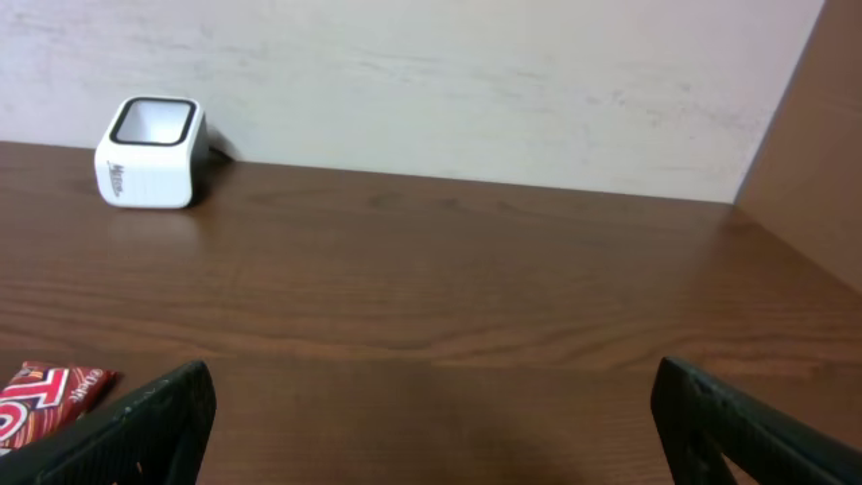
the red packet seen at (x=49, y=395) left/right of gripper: left
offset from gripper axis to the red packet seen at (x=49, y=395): left by 21.1 centimetres; down by 10.8 centimetres
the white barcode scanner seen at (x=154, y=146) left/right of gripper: left
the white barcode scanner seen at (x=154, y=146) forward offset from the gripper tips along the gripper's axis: 35.2 centimetres
